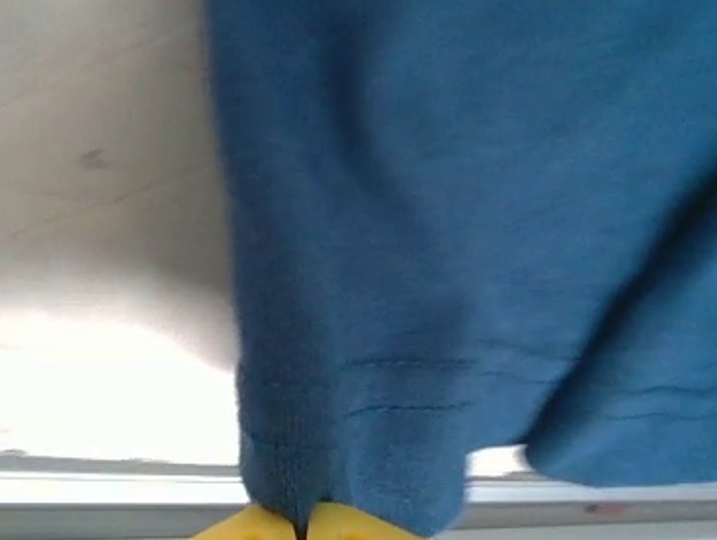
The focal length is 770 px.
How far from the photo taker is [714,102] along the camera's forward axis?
0.433ft

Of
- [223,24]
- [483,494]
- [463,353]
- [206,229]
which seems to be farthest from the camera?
[483,494]

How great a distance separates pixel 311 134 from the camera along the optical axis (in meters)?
0.104

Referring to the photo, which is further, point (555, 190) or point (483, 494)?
point (483, 494)

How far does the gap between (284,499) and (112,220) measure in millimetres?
44

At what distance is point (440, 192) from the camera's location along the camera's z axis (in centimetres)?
12.0

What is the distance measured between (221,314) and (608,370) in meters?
0.083

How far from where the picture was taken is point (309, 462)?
10.2 centimetres

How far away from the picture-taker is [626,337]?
0.156m

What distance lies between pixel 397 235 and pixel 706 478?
120 millimetres

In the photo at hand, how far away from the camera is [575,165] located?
0.128 meters

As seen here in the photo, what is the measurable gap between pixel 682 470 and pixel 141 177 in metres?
0.152

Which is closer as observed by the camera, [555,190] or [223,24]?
[223,24]

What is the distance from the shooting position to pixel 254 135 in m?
0.099

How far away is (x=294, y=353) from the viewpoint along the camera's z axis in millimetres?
109

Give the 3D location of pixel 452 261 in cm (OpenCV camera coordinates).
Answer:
(1.5, -0.1, 12.9)

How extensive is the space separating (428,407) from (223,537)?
70mm

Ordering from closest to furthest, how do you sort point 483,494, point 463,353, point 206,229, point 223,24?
point 223,24
point 206,229
point 463,353
point 483,494

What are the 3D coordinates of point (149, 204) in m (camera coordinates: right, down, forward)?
(-0.029, -0.009, 0.105)

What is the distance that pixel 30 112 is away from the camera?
0.295 feet

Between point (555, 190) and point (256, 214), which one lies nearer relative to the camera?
point (256, 214)

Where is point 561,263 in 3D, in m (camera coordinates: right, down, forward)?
(0.036, -0.001, 0.141)
